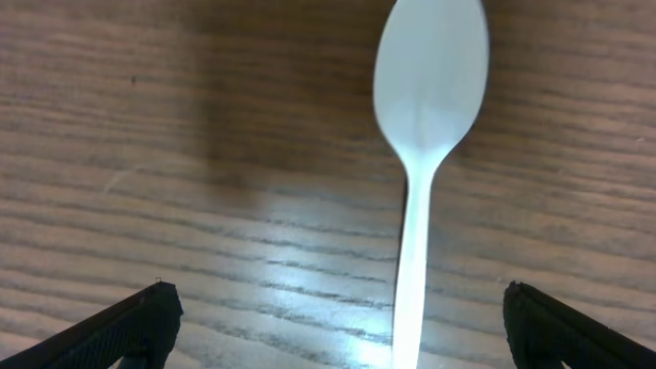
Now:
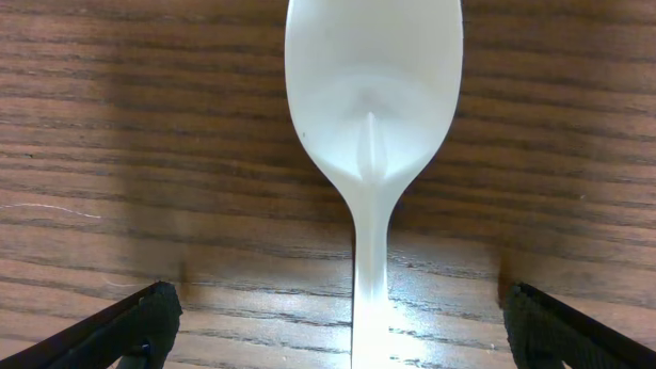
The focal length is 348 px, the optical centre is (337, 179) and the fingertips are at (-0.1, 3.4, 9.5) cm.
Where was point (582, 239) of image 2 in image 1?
[561, 201]
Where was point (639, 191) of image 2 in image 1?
[599, 169]
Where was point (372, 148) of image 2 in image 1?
[424, 128]
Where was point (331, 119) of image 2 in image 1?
[399, 103]
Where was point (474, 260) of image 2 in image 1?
[486, 214]
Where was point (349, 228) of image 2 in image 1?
[401, 187]
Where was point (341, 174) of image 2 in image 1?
[402, 145]
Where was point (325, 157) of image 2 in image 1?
[392, 129]
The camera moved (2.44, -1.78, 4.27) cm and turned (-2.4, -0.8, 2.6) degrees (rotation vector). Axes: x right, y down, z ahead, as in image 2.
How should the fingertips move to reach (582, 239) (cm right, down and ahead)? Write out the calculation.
Same point in image 1: (561, 201)
Lens distortion: small
Corrected for the turn = (561, 201) rotated by (2.4, 0.8, -2.6) degrees = (568, 176)
Parallax in y = 176 - 239 = -63 px
Pixels from centre = 176 - 179 = -3 px
Depth = (focal length · move down - pixels from centre · move ahead) / parallax = (348 · (-1.78) - (-3) · 4.27) / (-63) = (-619.44 - (-12.81)) / (-63) = -606.63 / (-63) = 9.6 cm
Right of the camera = (x - centre x) · depth / focal length = (582 - 337) · 9.6 / 348 = 6.8 cm
Down from the camera = (y - centre y) · depth / focal length = (239 - 179) · 9.6 / 348 = 1.7 cm
Offset = (right, down, depth) - fingertips = (6.8, 1.7, 9.6) - (-0.1, 3.4, 9.5) = (6.9, -1.7, 0.1) cm
Between the fingers? no
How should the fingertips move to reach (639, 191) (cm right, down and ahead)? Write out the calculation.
Same point in image 1: (599, 169)
Lens distortion: small
Corrected for the turn = (599, 169) rotated by (2.4, 0.8, -2.6) degrees = (606, 142)
Parallax in y = 142 - 191 = -49 px
Pixels from centre = 142 - 179 = -37 px
Depth = (focal length · move down - pixels from centre · move ahead) / parallax = (348 · (-1.78) - (-37) · 4.27) / (-49) = (-619.44 - (-157.99)) / (-49) = -461.45 / (-49) = 9.4 cm
Right of the camera = (x - centre x) · depth / focal length = (639 - 337) · 9.4 / 348 = 8.2 cm
Down from the camera = (y - centre y) · depth / focal length = (191 - 179) · 9.4 / 348 = 0.3 cm
Offset = (right, down, depth) - fingertips = (8.2, 0.3, 9.4) - (-0.1, 3.4, 9.5) = (8.3, -3.1, -0.1) cm
Between the fingers? no
